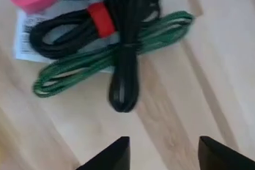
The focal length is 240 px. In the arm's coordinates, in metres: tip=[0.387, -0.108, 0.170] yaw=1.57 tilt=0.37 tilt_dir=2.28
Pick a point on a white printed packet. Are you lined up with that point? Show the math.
White printed packet: at (26, 32)
Going straight down, the gripper lands at: (120, 112)
Error right in the picture: about -0.081 m
Error up in the picture: about 0.073 m
Picture right, in the arm's axes = (cos(yaw), sin(yaw)) = (cos(1.57), sin(1.57)) = (0.001, 1.000)
Picture up, in the arm's axes = (-sin(yaw), cos(yaw)) = (-1.000, 0.001)
Move = error right * picture right + error up * picture up = -0.081 * (0.001, 1.000) + 0.073 * (-1.000, 0.001) = (-0.073, -0.081) m
New position = tip + move = (0.387, -0.108) + (-0.073, -0.081) = (0.314, -0.189) m
Distance to move = sqrt((-0.073)^2 + (-0.081)^2) = 0.109 m
Lined up (within 0.02 m)? 0.109 >= 0.02, so no
